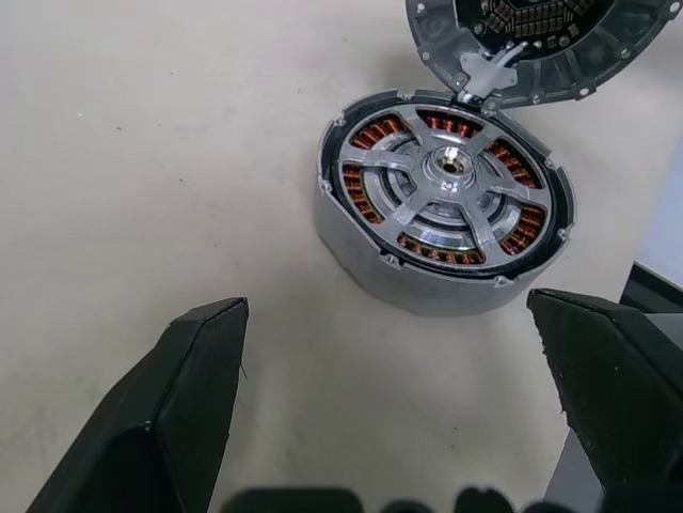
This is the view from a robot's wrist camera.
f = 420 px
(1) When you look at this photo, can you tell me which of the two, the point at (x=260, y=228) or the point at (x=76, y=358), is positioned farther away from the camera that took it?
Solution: the point at (x=260, y=228)
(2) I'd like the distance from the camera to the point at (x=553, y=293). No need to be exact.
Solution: 0.09 m
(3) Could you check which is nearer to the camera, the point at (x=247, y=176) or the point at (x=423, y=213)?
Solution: the point at (x=423, y=213)
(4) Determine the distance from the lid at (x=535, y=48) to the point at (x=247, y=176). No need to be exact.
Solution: 0.12 m
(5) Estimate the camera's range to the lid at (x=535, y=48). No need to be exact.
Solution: 0.15 m
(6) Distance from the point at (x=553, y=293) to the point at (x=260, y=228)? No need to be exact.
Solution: 0.10 m
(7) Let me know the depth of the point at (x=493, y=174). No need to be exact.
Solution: 0.15 m
